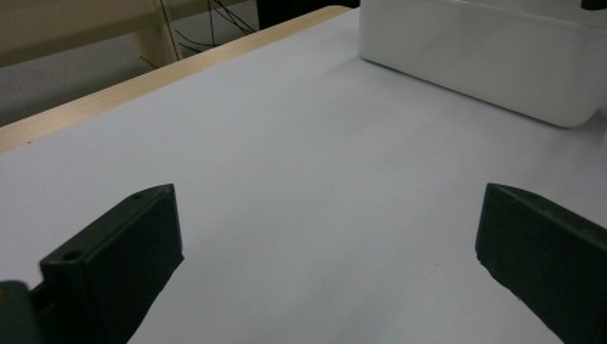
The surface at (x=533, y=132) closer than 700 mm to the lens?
yes
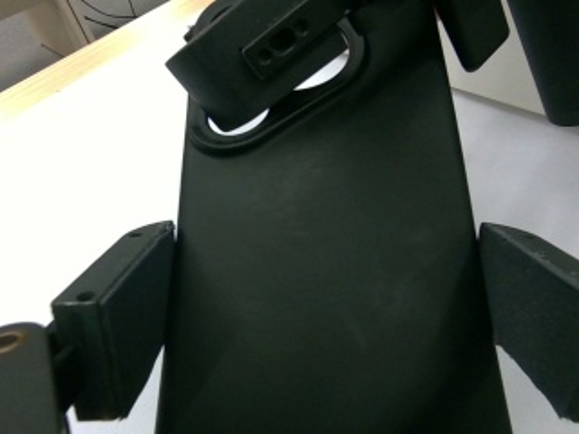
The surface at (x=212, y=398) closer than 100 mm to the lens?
yes
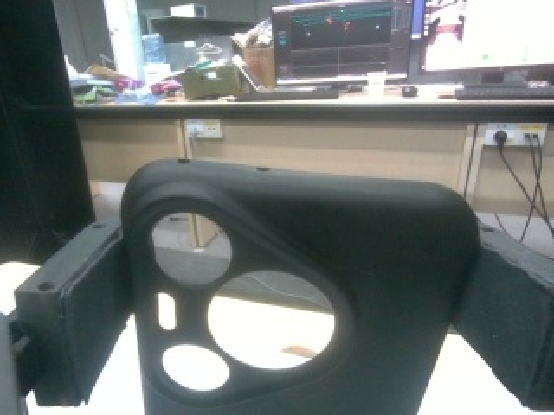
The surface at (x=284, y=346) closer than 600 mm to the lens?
yes
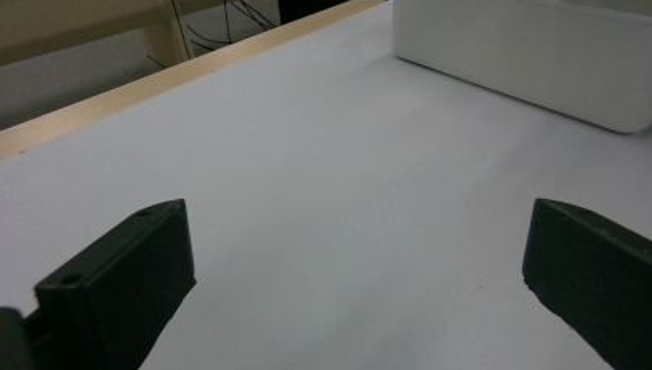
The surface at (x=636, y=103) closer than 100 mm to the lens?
no
